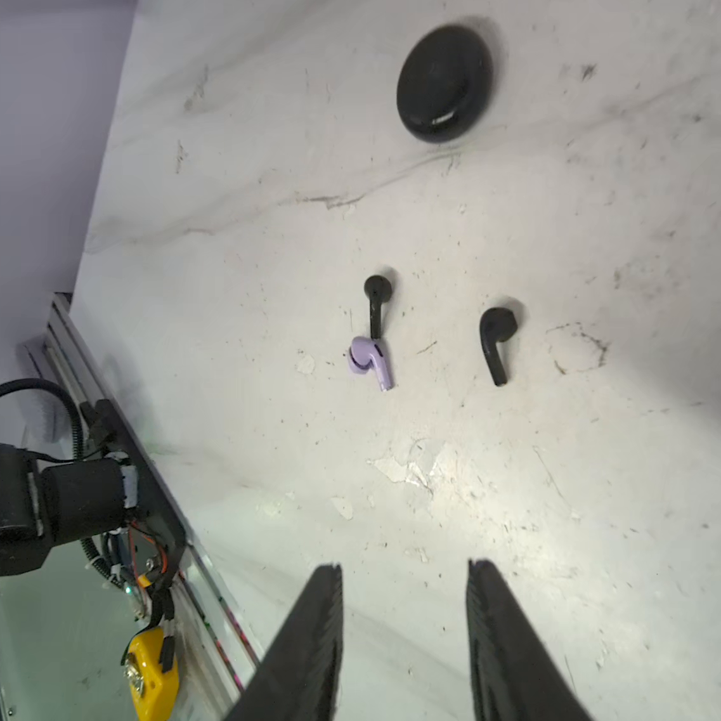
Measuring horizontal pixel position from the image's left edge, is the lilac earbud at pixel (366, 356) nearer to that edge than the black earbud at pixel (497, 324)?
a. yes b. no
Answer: a. yes
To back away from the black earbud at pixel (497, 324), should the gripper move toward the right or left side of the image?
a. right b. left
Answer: b. left
